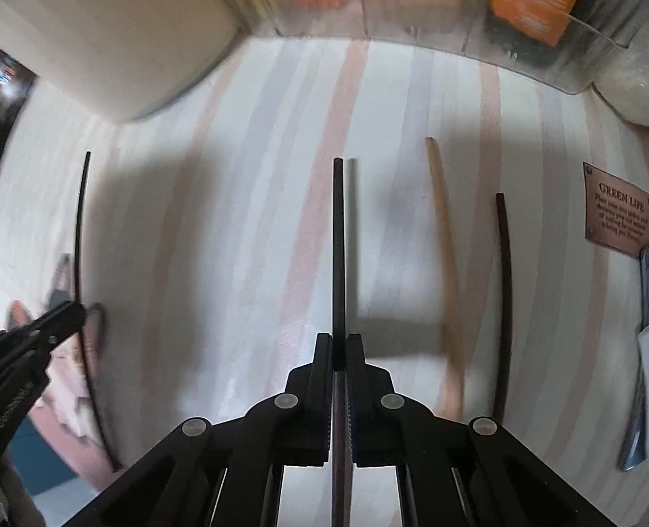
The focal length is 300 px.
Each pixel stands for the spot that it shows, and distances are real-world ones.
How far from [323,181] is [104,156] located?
18.0 centimetres

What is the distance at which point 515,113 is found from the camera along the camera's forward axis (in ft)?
0.391

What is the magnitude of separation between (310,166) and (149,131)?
0.124 m

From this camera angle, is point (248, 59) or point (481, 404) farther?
point (248, 59)

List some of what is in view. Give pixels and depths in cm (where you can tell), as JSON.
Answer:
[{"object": "clear plastic organiser bin", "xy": [437, 10]}, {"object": "light wooden chopstick", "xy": [446, 256], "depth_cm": 12.2}]

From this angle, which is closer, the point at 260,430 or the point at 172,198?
the point at 260,430

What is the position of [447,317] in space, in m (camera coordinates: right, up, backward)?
(0.052, -0.023, -0.120)

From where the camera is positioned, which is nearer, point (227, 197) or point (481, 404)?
point (481, 404)

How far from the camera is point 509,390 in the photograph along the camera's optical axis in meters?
0.110

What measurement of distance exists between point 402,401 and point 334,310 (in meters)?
0.057

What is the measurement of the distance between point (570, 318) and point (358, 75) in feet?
0.541

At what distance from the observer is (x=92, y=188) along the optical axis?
173 millimetres

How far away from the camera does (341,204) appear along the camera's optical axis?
13.0cm

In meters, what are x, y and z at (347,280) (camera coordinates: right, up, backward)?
(0.010, -0.008, -0.129)

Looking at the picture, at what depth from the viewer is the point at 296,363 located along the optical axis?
131 millimetres

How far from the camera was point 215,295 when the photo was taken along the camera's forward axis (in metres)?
0.142

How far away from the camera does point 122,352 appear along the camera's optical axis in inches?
6.05

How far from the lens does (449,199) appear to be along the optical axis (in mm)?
124
